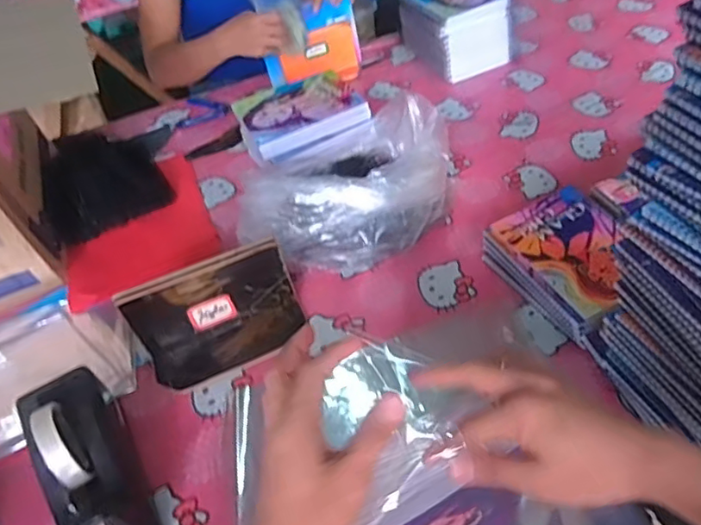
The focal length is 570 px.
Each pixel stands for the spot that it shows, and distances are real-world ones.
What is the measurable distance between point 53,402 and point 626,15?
1325 millimetres

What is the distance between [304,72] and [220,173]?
311mm

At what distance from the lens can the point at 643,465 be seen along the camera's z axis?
0.330m

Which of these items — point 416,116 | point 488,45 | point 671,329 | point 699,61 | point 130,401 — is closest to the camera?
point 699,61

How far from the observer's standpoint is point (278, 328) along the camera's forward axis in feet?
2.598

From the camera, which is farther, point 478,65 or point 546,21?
point 546,21

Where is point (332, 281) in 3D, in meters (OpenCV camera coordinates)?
(-0.024, 0.027, 0.855)

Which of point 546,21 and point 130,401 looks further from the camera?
point 546,21

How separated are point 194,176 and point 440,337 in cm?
58.6

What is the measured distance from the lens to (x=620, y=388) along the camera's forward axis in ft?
1.985

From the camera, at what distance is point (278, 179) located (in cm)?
80.4

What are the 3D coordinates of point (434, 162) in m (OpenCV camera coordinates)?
(0.122, -0.144, 0.807)

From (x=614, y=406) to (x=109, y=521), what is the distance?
528mm

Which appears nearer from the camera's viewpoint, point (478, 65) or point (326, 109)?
point (326, 109)

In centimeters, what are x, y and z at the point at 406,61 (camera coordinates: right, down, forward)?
(12.5, -44.2, 123.9)

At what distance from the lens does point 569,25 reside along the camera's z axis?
4.114 ft

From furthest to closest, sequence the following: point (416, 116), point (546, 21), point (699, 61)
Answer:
point (546, 21), point (416, 116), point (699, 61)

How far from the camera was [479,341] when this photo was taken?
2.419 ft

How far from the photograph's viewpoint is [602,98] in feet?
3.391

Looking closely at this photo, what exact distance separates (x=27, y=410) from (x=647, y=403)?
0.663 m

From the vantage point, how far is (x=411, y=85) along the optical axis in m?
1.202

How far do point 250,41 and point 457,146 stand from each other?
452mm

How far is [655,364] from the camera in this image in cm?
52.3
